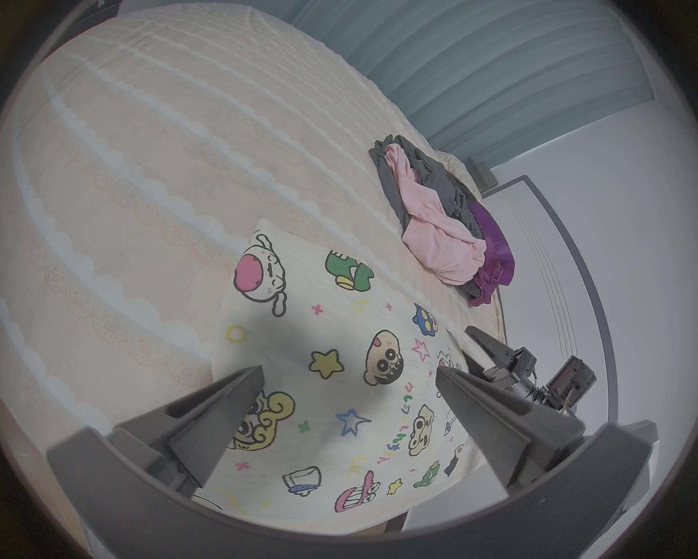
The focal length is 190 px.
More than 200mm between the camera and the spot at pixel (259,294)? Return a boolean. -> false
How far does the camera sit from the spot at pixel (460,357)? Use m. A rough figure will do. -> The spot at pixel (460,357) sits about 0.23m away.
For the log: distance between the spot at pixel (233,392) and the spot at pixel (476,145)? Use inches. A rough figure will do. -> It comes to 72in.
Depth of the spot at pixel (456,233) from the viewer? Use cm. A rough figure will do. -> I'd say 29cm.
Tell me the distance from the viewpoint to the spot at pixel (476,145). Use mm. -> 1085mm from the camera.
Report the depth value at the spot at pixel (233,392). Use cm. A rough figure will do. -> Somewhere near 6cm.
